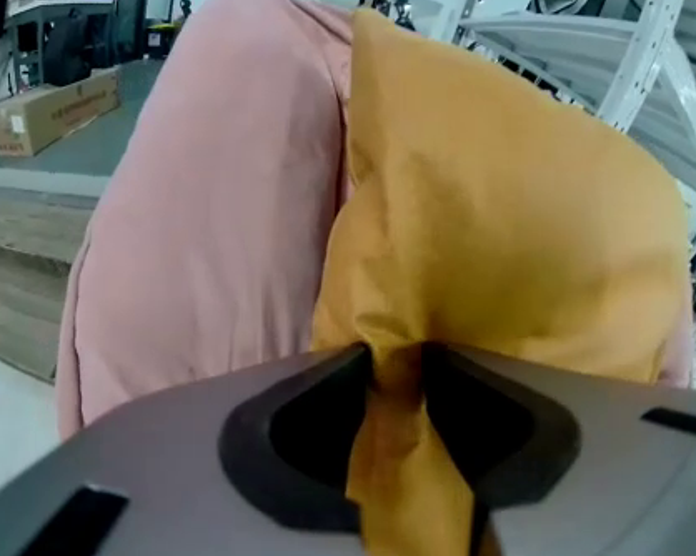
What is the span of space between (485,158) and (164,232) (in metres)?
0.15

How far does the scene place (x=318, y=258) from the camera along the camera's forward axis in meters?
0.17

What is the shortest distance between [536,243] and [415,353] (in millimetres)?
67

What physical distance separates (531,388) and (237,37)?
0.23 m

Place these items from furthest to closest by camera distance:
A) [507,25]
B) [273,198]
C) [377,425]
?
[507,25] → [273,198] → [377,425]

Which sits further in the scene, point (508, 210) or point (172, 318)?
point (172, 318)

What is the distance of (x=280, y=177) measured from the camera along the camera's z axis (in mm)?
139

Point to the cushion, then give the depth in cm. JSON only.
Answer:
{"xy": [513, 210], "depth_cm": 8.1}

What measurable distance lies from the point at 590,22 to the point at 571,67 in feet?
1.31

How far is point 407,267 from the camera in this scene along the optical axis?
94 mm

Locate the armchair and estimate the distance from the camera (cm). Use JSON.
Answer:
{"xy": [212, 210], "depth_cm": 12.0}

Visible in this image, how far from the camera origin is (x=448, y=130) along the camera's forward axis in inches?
3.17

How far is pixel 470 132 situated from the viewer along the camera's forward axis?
7.9 centimetres

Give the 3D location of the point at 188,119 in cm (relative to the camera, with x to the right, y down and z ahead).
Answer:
(-8.7, -7.7, 10.7)

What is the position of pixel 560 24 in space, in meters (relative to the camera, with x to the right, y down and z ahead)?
(0.344, -0.415, 0.188)

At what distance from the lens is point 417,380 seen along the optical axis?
4.10 inches

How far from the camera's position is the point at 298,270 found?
160 mm

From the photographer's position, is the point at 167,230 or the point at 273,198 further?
the point at 273,198

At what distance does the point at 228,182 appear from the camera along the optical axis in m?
0.12
